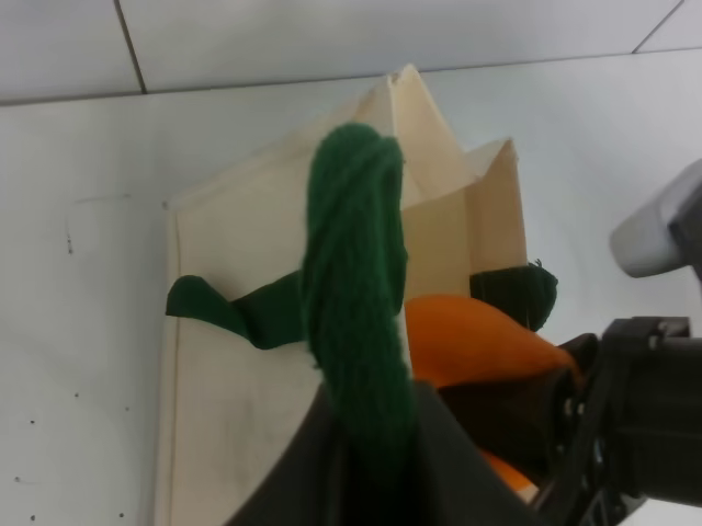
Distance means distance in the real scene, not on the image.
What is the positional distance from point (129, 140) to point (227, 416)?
0.702 ft

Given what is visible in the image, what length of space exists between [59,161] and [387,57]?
0.829 ft

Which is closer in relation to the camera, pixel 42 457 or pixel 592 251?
pixel 42 457

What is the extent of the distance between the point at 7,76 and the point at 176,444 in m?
0.274

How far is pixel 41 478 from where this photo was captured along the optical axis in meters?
0.433

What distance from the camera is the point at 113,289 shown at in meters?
0.466

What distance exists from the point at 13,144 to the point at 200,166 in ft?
0.429

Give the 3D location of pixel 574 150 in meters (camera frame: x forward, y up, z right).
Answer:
(0.538, 0.094, 0.175)

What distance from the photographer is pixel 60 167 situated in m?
0.481

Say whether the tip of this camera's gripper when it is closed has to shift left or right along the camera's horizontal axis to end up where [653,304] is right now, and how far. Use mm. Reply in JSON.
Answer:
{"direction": "right", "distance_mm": 225}

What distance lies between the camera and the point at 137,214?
0.480 m

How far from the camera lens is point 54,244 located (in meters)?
0.468

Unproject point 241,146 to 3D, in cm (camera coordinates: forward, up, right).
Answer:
(50.2, 9.1, -8.7)

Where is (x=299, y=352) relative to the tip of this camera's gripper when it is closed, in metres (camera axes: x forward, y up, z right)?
(0.330, -0.028, -0.042)

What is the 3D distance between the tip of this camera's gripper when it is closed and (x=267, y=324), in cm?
32.6

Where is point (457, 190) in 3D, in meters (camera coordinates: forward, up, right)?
(0.482, 0.056, 0.073)

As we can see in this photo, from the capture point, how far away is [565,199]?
527 millimetres

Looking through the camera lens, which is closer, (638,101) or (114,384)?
(114,384)

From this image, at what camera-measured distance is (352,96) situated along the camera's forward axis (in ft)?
1.709

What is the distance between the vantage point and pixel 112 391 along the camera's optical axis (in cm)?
45.1

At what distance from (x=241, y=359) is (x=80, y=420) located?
111 millimetres

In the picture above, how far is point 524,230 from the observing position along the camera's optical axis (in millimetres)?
511

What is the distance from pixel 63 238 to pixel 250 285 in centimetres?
13.5

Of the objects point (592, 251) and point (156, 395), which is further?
point (592, 251)

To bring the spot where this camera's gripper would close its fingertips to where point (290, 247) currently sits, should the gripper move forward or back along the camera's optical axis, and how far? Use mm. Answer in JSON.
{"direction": "forward", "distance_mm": 349}
